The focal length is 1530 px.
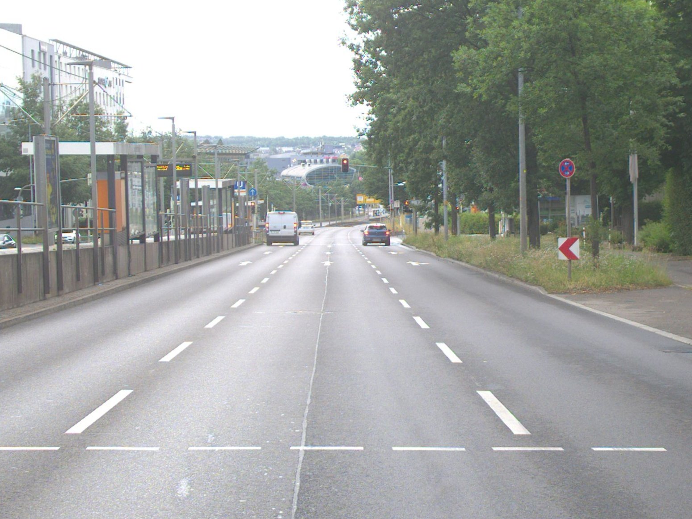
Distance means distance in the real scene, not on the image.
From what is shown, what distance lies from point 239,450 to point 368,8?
37.3 m

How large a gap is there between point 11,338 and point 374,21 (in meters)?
25.9

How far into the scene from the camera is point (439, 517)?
8.22 meters

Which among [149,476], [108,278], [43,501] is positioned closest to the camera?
[43,501]

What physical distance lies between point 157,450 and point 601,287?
2477cm

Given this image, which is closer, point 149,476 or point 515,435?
point 149,476

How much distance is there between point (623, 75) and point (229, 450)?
25.9 metres

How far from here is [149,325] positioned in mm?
23818

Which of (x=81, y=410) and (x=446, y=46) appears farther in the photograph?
(x=446, y=46)

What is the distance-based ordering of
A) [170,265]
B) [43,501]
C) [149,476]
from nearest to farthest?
[43,501] < [149,476] < [170,265]

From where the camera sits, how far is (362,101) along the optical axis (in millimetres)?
78745

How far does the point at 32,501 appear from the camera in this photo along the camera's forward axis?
861cm

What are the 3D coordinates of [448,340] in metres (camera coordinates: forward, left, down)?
(20.50, -1.37, 1.08)

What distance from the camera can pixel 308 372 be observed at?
1617 centimetres

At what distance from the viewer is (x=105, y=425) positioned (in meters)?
12.0

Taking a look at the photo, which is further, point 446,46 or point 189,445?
point 446,46

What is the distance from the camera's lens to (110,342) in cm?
1998

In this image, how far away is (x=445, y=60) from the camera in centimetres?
4539

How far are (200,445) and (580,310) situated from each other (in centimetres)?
1775

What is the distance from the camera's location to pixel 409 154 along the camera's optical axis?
260 feet

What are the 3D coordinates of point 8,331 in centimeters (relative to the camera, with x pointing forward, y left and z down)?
(2224, 490, 103)

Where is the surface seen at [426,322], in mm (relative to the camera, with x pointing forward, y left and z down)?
(24911, -1302, 1017)

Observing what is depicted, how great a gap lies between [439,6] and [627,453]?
3472cm
